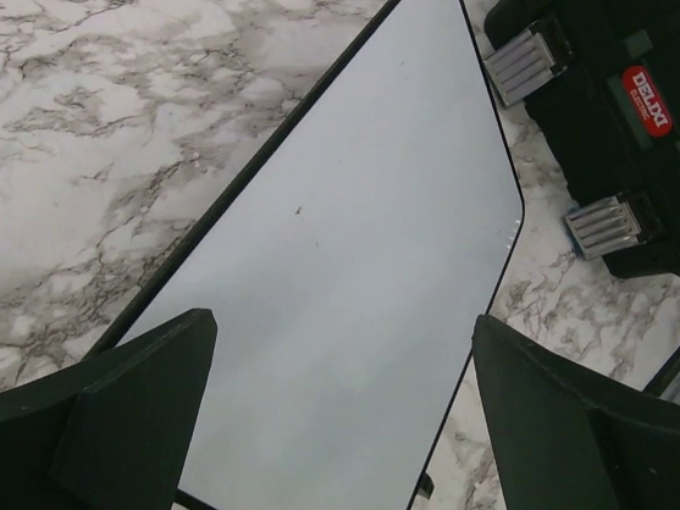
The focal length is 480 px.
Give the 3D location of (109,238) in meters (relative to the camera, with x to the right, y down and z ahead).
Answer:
(-0.178, -0.013, 0.374)

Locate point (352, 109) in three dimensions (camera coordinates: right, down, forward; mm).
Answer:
(8, -91, 302)

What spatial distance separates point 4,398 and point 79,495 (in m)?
0.021

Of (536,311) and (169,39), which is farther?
(536,311)

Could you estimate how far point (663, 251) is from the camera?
0.530 m

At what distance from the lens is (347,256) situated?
0.309 metres

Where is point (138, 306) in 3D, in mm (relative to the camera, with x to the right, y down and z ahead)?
(-86, 22, 205)

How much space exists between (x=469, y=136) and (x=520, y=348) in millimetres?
349

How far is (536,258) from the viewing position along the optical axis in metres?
0.568

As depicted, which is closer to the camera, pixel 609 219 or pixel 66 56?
pixel 66 56

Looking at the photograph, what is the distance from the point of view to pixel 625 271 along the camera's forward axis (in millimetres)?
600

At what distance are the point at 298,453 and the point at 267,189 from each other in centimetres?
13.9

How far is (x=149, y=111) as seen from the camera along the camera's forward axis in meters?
0.409

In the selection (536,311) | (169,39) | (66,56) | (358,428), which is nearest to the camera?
(358,428)

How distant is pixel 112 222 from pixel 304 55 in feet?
0.826

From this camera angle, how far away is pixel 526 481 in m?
0.096

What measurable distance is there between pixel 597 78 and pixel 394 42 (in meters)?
0.302

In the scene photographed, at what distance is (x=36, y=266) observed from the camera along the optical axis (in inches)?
13.74

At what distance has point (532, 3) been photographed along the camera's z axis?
0.532m

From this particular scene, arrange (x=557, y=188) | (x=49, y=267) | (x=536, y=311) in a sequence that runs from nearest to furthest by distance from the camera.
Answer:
(x=49, y=267)
(x=536, y=311)
(x=557, y=188)

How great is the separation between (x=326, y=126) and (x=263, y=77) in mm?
210

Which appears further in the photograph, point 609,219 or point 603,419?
point 609,219

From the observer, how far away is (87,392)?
0.272 ft
